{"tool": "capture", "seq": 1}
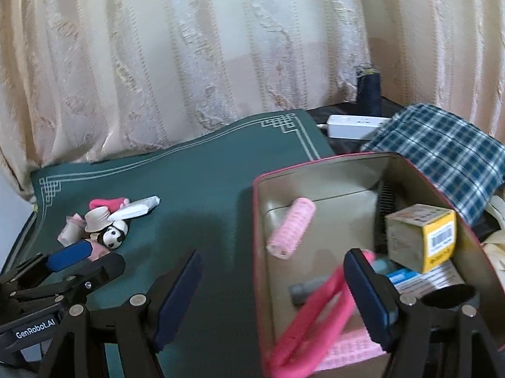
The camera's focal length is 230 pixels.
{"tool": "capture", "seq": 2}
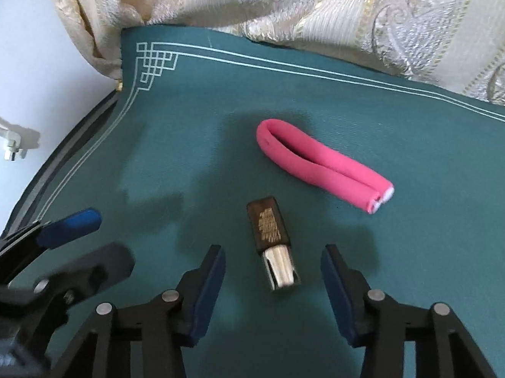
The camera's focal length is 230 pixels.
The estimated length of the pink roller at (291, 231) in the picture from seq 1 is 7.4 centimeters.
